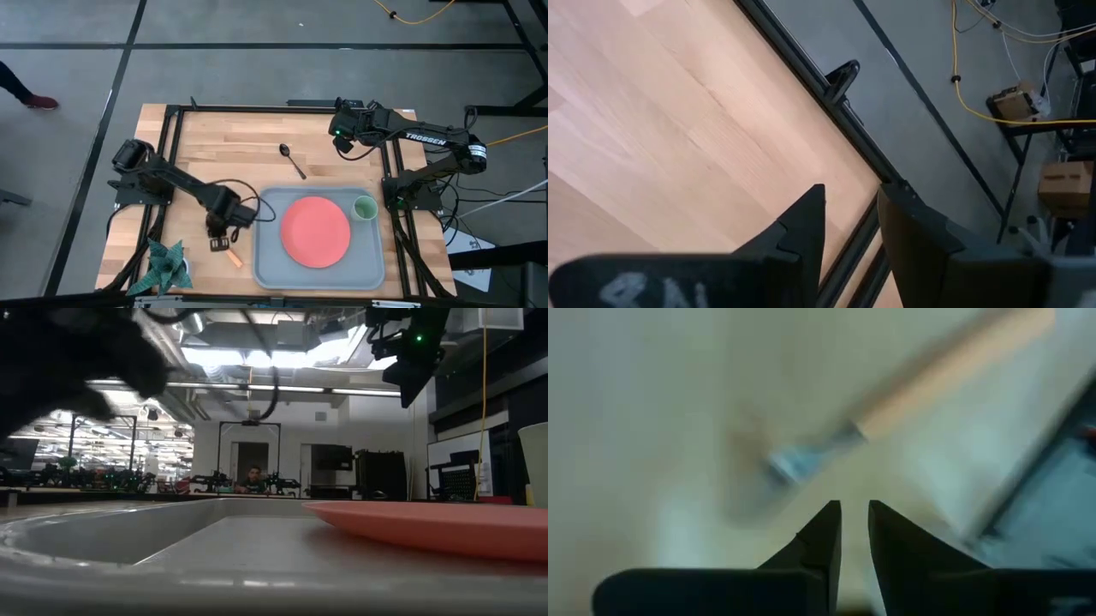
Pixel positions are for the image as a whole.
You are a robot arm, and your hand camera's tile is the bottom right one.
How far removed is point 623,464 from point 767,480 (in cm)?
7.5

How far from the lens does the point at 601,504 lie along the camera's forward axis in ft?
0.486

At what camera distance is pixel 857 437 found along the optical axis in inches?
6.73

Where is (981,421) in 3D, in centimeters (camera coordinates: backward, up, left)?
(-19.4, 3.1, -11.1)

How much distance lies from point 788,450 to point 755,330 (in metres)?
0.065

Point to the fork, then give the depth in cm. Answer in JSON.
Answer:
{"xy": [908, 402], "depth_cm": 16.7}

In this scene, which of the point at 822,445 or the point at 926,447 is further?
the point at 926,447

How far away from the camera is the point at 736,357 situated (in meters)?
0.126

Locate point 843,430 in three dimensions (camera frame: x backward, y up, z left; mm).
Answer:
(-166, 20, -11)

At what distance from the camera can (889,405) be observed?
0.539 feet

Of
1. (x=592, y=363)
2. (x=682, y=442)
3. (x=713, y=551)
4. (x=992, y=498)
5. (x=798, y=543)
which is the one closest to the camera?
(x=798, y=543)

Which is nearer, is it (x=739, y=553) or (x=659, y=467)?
(x=659, y=467)

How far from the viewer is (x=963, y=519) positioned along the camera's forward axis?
26.4 centimetres

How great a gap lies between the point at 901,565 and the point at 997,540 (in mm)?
310

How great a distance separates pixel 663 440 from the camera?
138 mm

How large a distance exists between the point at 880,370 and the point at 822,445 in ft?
0.175

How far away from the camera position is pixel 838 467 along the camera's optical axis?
0.180m

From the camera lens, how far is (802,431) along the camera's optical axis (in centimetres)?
15.8
